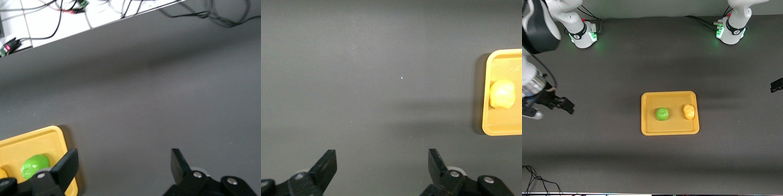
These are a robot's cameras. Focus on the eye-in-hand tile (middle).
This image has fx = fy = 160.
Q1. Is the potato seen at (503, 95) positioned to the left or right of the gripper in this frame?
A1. right

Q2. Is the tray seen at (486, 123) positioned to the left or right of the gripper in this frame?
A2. right

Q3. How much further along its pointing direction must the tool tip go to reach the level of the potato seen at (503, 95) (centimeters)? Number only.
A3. 28.7

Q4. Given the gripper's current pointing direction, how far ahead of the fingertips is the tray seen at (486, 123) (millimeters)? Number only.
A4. 326

